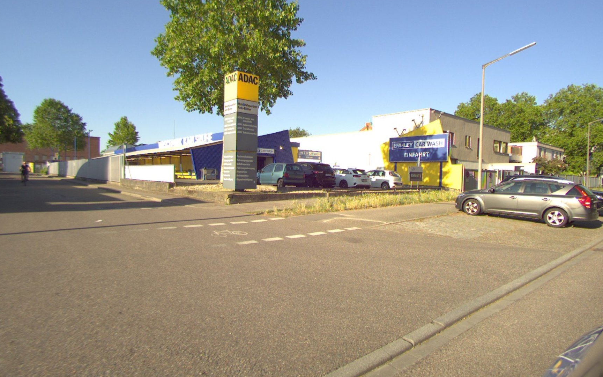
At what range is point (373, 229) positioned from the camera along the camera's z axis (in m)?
9.49

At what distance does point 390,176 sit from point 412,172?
153 cm

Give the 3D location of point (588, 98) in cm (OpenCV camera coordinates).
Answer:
(5319, -1608, 6563)

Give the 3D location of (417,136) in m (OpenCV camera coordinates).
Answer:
(10.62, -4.57, 32.02)

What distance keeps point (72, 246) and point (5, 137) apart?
5706 cm

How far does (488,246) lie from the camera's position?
7790 millimetres

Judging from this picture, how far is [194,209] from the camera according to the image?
12286mm

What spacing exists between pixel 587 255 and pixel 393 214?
5.52 metres

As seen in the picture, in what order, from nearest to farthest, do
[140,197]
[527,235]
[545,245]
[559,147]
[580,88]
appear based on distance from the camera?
[545,245]
[527,235]
[140,197]
[559,147]
[580,88]

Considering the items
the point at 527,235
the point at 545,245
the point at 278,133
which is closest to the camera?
the point at 545,245

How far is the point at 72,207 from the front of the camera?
11703 millimetres

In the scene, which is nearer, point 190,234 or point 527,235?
point 190,234

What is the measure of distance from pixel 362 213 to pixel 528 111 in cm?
7564

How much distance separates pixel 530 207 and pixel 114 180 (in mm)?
28922

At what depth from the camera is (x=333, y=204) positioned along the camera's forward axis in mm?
13733

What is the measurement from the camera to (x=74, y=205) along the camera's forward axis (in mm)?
12842

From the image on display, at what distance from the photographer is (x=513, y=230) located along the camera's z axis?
1030 cm

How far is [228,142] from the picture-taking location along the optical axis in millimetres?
15704

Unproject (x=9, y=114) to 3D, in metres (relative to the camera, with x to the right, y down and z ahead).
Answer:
(-41.40, -10.09, 47.81)

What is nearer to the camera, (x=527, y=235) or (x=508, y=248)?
(x=508, y=248)

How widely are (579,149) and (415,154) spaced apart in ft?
186

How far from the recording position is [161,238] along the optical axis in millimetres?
7278

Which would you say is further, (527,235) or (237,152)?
(237,152)
